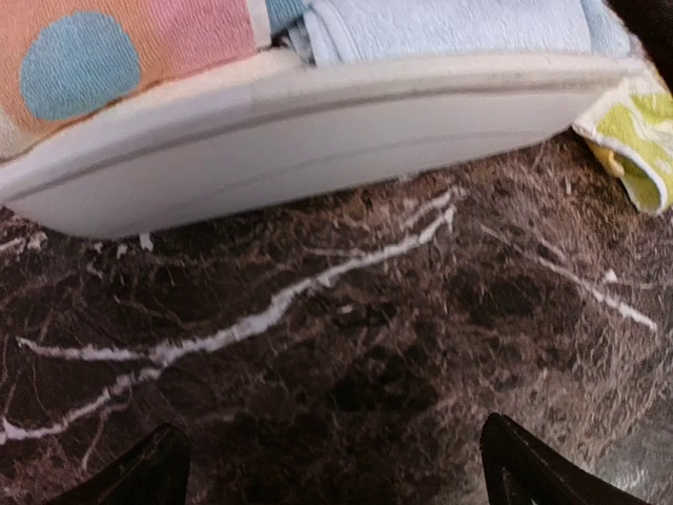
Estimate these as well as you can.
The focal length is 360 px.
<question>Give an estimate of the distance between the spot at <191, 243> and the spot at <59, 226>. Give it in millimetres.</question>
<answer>61 mm.</answer>
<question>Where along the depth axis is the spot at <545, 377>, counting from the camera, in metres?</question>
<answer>0.126 m.</answer>
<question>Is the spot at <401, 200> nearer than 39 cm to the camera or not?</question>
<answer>Yes.</answer>
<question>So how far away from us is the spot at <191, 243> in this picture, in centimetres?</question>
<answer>15.5 cm.</answer>
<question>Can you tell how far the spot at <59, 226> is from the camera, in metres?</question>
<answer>0.118 m.</answer>
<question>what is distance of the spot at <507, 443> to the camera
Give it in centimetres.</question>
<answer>7.7 cm.</answer>
